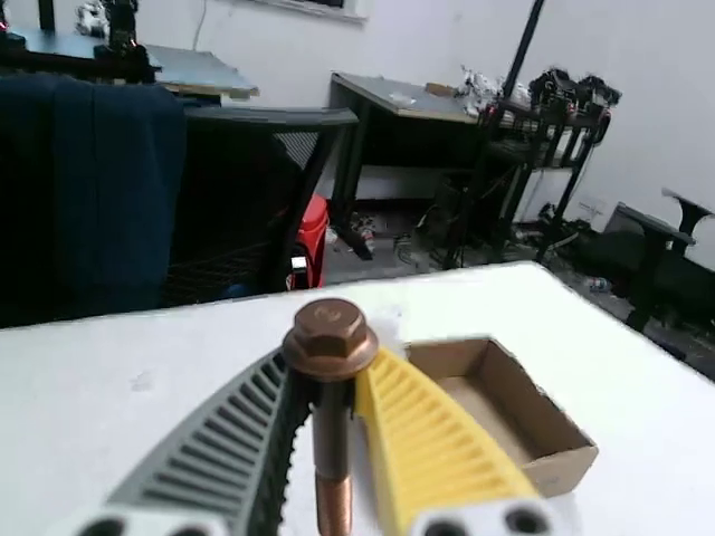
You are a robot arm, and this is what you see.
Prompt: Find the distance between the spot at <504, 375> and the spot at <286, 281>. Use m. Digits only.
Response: 0.396

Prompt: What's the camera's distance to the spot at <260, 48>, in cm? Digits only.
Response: 191.1

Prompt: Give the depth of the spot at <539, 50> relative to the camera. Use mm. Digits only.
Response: 2548

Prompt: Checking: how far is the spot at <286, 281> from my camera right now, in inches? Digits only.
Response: 30.1

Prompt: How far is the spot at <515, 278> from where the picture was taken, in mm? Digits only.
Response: 687

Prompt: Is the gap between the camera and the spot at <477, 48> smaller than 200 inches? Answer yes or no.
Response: yes

